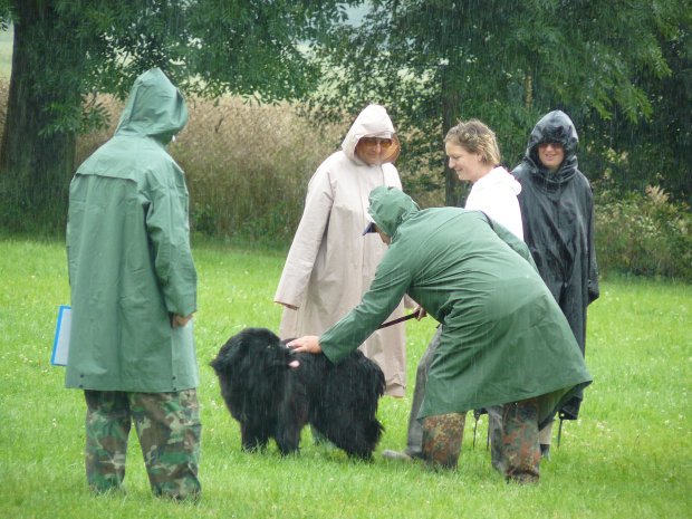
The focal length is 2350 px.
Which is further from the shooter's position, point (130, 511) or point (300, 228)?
point (300, 228)

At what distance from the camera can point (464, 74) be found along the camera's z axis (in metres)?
45.3

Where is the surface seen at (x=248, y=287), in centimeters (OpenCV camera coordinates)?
(-135, 39, 3244)

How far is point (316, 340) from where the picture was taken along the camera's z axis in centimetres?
1447

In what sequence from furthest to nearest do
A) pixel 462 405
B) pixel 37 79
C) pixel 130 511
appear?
pixel 37 79 > pixel 462 405 > pixel 130 511

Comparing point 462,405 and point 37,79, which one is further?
point 37,79

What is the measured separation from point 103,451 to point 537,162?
229 inches

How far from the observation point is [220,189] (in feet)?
161

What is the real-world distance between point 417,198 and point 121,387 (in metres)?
39.6

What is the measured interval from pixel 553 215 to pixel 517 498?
3.53 m

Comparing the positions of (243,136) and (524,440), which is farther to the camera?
(243,136)

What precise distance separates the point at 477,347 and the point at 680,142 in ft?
131

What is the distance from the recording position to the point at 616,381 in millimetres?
23953

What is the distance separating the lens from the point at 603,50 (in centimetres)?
4481

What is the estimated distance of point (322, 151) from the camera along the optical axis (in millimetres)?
50500

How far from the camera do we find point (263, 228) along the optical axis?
161ft

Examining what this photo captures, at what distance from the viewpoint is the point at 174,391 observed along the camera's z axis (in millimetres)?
11336

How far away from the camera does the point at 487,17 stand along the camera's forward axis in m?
44.5

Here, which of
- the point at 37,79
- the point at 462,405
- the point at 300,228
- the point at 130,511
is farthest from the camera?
the point at 37,79

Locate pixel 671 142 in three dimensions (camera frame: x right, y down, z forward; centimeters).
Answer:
(731, -263, 5278)

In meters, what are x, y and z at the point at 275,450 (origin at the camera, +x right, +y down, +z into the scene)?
(-0.46, 1.24, 15.30)

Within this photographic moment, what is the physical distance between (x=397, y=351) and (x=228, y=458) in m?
2.34

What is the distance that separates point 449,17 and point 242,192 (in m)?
6.43
